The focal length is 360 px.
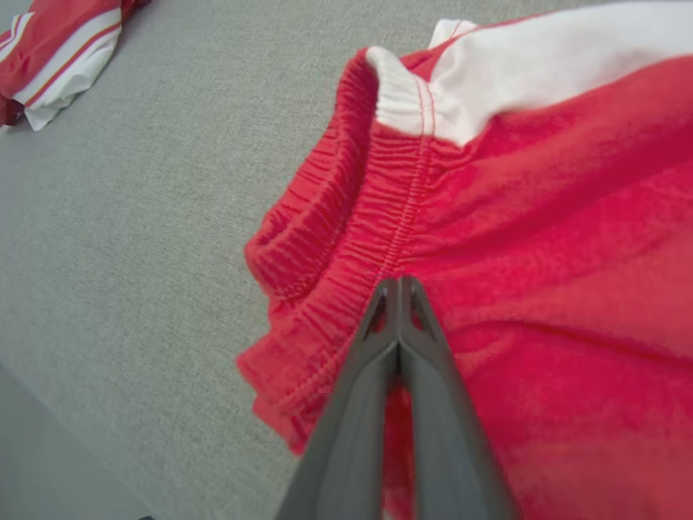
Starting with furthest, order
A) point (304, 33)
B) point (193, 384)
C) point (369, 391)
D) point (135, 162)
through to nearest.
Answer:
point (135, 162) → point (304, 33) → point (193, 384) → point (369, 391)

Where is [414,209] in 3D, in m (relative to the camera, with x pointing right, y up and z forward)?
(0.020, 0.015, 0.105)

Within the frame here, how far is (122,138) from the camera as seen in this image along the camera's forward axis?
0.811 feet

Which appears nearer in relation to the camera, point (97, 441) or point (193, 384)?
point (193, 384)

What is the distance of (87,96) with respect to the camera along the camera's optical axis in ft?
0.996

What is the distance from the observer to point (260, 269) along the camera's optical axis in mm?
111

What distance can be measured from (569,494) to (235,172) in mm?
181

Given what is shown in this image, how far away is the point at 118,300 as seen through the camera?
19.5 centimetres

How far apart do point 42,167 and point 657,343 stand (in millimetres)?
384

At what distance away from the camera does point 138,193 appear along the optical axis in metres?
0.215

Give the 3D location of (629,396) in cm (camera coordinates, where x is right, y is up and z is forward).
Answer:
(6.9, -3.4, 7.8)

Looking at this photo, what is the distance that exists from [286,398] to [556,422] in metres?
0.075

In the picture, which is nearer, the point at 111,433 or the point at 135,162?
the point at 111,433

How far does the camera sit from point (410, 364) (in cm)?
7.2

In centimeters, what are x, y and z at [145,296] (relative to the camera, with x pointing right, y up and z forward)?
(-9.9, -1.8, 18.5)

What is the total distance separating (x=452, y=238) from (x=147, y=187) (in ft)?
0.610

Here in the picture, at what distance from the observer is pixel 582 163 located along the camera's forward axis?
0.276 feet

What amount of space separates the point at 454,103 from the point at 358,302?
0.215 feet

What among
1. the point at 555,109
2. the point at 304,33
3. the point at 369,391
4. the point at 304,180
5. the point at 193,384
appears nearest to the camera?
the point at 369,391

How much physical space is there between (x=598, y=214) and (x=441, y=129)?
0.162 feet

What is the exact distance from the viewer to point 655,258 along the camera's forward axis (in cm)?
8.0

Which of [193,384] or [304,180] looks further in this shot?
[193,384]

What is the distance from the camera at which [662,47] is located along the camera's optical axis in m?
0.077
